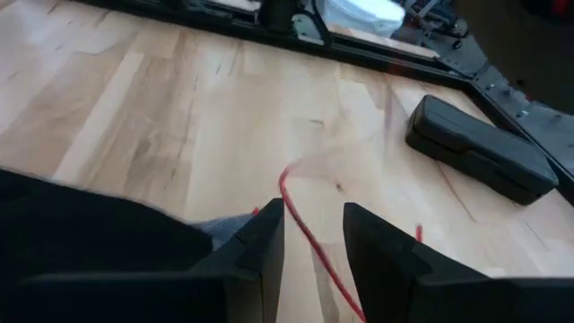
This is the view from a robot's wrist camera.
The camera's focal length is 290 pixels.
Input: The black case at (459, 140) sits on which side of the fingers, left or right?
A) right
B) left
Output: A
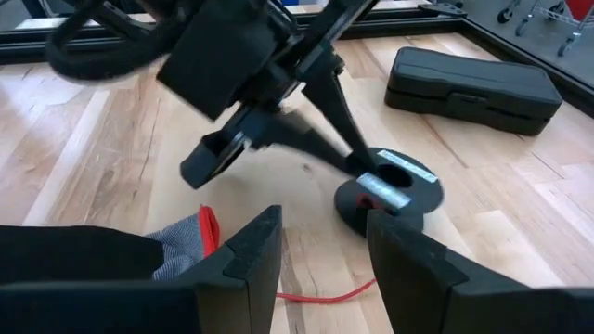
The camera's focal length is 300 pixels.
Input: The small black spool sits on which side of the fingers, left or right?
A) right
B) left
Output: A
